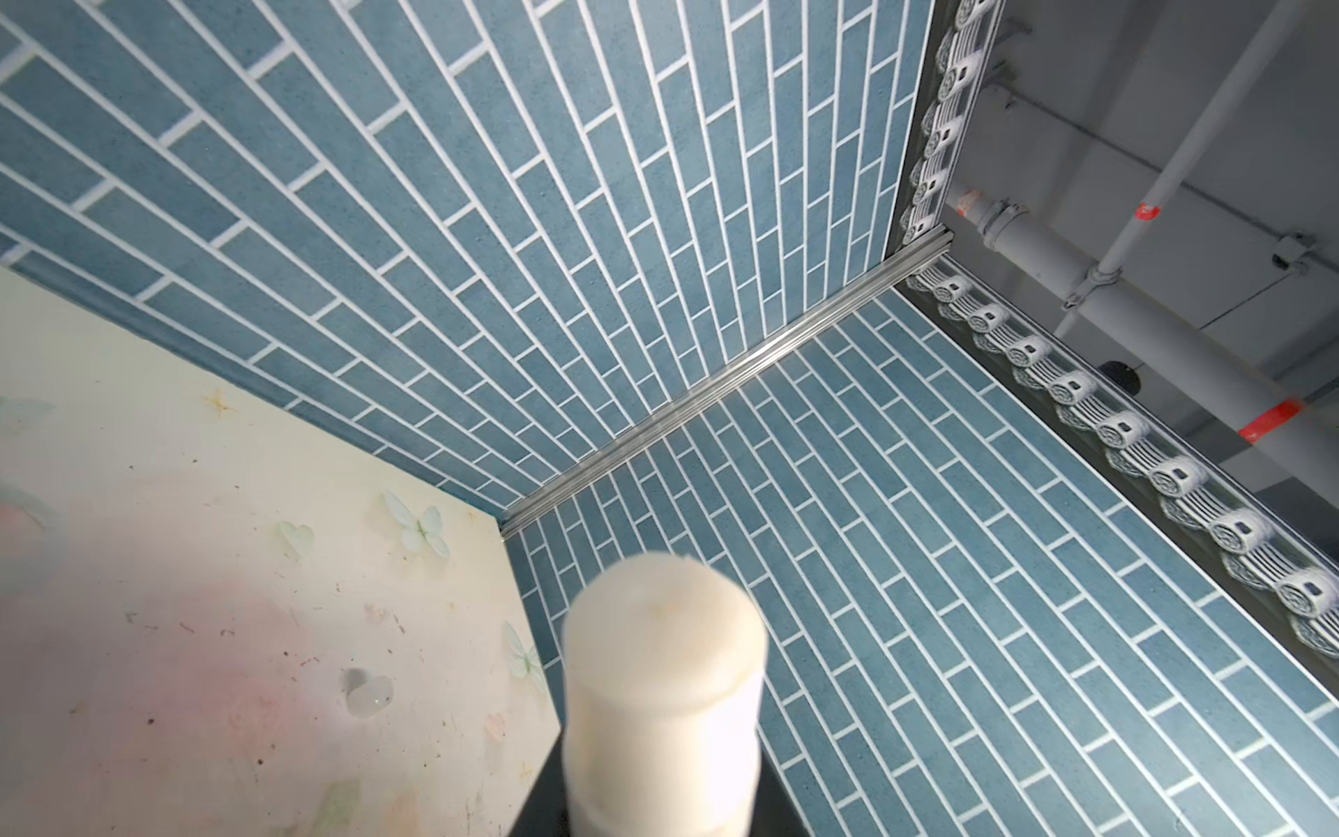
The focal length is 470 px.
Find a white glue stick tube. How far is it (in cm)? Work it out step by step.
Location: (662, 629)
Endpoints: (565, 694), (760, 696)
Apparent size = sqrt((760 - 565)**2 + (696 - 694)**2) = 195 px
True size ~ 2.2 cm
Depth = focal length * true size / apparent size = 470 * 2.2 / 195 = 5.3 cm
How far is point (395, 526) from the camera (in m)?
0.577
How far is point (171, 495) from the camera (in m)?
0.357
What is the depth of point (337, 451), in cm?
55.3
